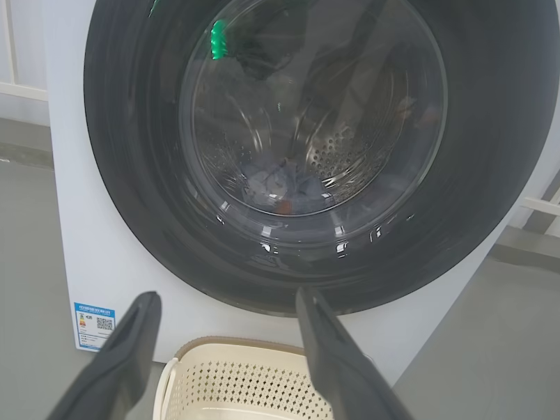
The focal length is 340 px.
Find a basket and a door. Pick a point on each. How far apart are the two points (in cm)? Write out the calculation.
Basket: pixel (239, 386), depth: about 56.3 cm
Door: pixel (141, 170), depth: about 38.7 cm
Difference across the image: about 33.9 cm
Depth difference = 56.3 - 38.7 = 17.6 cm
Distance = sqrt(difference across the image^2 + depth difference^2) = sqrt(33.9^2 + 17.6^2) = 38.2 cm
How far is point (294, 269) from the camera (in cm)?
44.0
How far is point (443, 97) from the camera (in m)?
0.343
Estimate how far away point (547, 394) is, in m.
0.713
